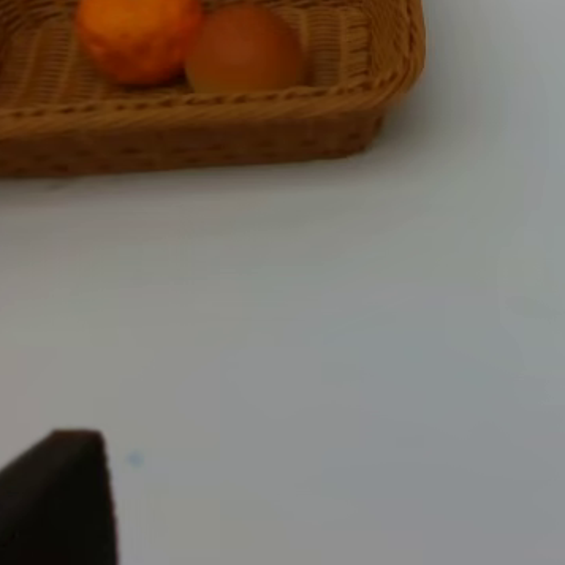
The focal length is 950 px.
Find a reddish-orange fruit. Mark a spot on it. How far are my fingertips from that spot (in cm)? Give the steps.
Where the fingertips would meet: at (457, 471), depth ≈ 12.0 cm
Reddish-orange fruit: at (140, 15), depth ≈ 54.9 cm
Forward = object depth - fingertip depth = 54.9 - 12.0 = 42.9 cm
Right of the fingertips ≈ -16.5 cm
Down from the fingertips ≈ -15.2 cm
Total distance = sqrt(forward^2 + right^2 + down^2) = sqrt(42.9^2 + (-16.5)^2 + (-15.2)^2) = 48.4 cm
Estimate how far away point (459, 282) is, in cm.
48.4
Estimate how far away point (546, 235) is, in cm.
50.2
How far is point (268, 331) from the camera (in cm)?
47.0
